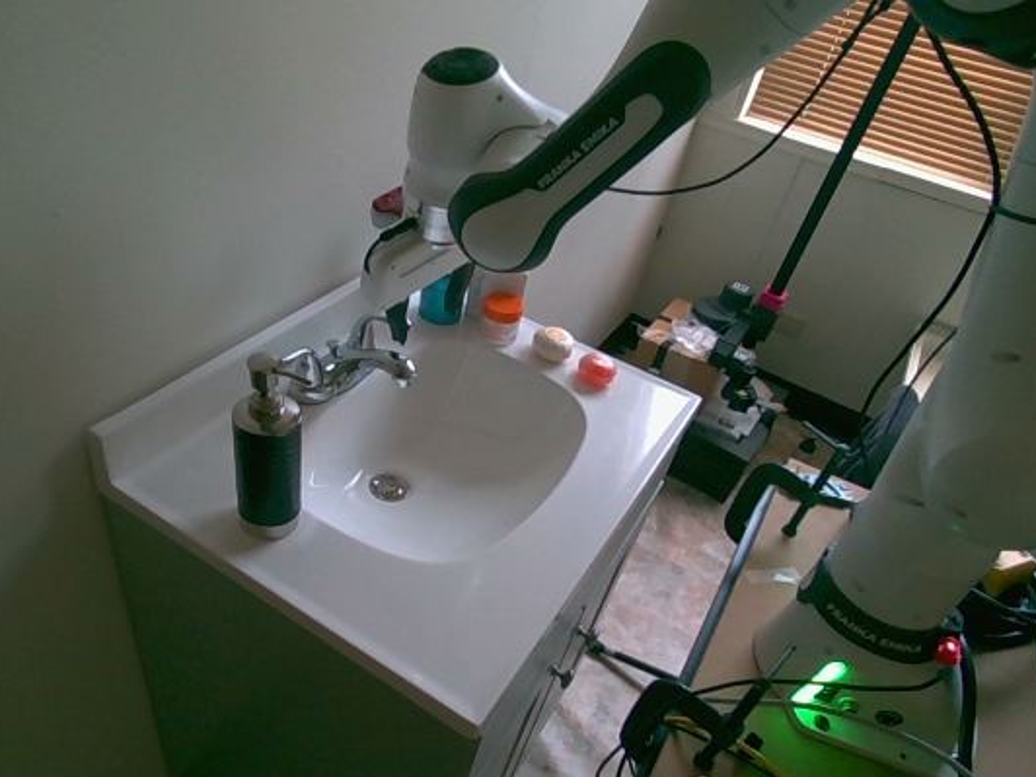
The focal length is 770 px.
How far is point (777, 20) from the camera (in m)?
0.535
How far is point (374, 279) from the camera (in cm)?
83.2
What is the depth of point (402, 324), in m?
0.933
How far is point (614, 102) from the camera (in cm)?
57.8
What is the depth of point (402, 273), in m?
0.846
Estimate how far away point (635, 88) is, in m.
0.568
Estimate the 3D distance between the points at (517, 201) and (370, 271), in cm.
22.5
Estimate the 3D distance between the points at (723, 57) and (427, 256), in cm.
37.7
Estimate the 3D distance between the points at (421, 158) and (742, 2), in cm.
31.5
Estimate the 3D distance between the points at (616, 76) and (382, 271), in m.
0.320
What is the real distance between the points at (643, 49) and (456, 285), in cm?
43.0
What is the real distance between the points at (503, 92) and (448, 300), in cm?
32.7
